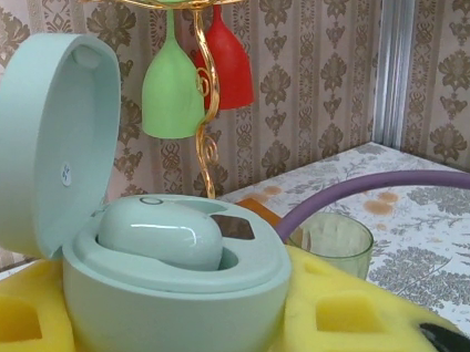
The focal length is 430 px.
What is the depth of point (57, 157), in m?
0.080
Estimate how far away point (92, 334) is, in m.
0.063
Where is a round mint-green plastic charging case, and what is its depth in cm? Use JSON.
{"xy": [181, 291], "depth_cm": 5.8}
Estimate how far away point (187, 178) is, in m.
0.692
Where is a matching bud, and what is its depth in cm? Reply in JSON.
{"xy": [153, 236], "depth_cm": 6.7}
